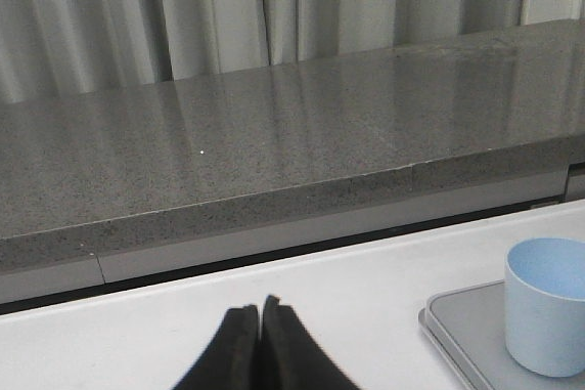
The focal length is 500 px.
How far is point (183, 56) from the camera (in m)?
1.075
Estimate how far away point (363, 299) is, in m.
0.525
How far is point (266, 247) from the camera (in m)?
0.598
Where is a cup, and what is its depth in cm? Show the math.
Location: (545, 266)
Edges: (544, 237), (544, 375)
Span in the image = 375 - 237 = 138 px
Physical span ≈ 10.0 cm
Distance from the camera = focal length * physical span / span in the image = 500 * 10.0 / 138 = 36.2 cm
